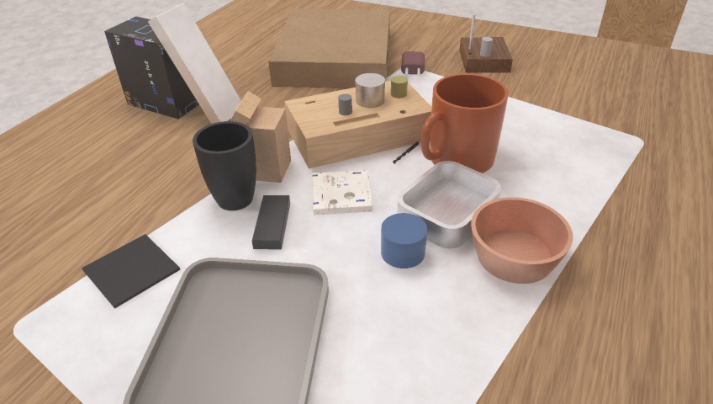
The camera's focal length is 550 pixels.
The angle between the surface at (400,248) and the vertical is 0°.
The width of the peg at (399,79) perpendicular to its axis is 2.2 centimeters.
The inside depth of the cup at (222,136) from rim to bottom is 8.0 centimeters.
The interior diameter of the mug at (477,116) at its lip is 8.0 centimeters.
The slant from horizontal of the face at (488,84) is 89°.
